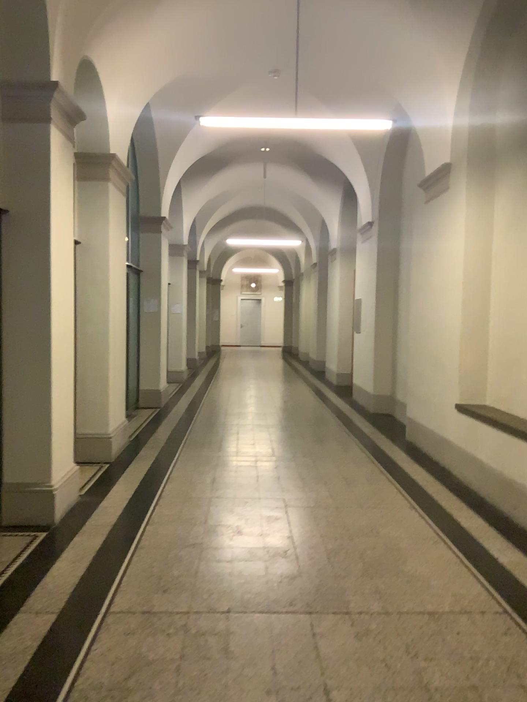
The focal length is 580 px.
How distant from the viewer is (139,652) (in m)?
2.53

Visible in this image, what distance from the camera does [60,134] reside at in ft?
13.5

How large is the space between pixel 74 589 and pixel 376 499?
2.45 m

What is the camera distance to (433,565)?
3.47m

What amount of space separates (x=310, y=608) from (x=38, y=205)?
312cm

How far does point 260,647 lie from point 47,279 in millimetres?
2786

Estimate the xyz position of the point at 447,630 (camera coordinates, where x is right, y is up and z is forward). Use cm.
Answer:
(87, -136, 275)

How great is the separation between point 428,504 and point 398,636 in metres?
1.92

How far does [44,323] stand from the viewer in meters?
4.10

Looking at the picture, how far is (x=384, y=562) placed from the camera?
3.49 metres

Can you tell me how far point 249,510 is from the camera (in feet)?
14.2

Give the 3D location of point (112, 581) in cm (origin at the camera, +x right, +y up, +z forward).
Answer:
(-81, -129, 317)

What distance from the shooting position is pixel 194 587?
3131mm

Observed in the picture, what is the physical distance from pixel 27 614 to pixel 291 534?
5.56 ft

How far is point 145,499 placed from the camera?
14.9 feet

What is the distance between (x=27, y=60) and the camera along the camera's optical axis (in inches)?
156

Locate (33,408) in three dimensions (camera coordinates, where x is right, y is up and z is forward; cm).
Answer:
(-162, -46, 412)
